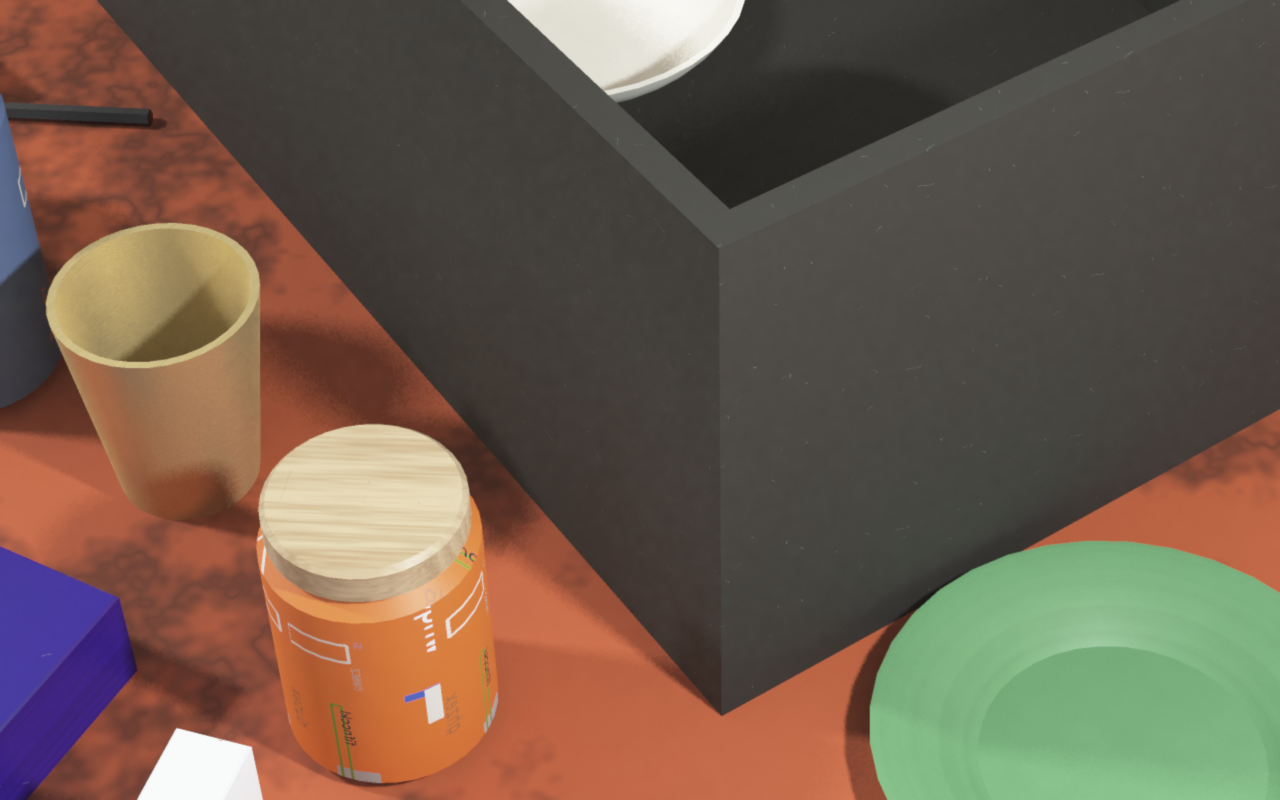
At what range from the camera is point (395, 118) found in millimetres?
952

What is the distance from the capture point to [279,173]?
1.098 metres

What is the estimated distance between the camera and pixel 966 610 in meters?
0.935

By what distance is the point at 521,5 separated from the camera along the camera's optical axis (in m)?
1.102

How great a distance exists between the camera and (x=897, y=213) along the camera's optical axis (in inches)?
31.72

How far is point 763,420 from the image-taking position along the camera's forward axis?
2.726 ft

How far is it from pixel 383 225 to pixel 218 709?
7.90 inches

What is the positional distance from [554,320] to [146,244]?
0.174 metres

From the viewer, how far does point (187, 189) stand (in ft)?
3.708

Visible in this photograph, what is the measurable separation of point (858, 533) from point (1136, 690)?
0.115 meters

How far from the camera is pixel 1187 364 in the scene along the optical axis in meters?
0.960

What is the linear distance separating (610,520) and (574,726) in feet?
0.242

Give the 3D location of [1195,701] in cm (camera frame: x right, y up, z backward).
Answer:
(19.3, -10.5, -91.7)

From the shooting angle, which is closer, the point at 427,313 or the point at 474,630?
the point at 474,630

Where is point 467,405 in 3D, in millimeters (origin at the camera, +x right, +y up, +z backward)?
(-67, -2, -1017)

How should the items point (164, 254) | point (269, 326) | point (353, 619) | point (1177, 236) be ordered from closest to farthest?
point (353, 619) → point (1177, 236) → point (164, 254) → point (269, 326)

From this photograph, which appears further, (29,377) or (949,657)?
(29,377)
